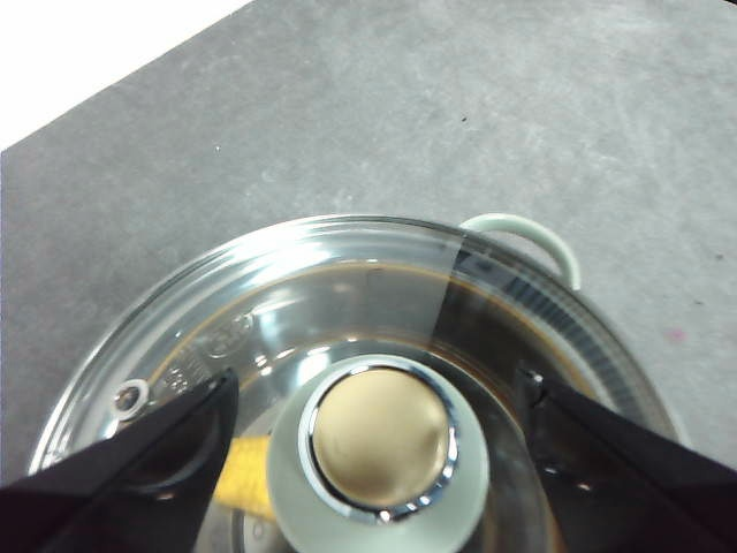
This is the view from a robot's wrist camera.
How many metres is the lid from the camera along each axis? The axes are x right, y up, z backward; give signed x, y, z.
(-0.016, 0.000, -0.261)
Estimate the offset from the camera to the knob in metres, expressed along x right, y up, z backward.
(0.001, -0.044, -0.149)
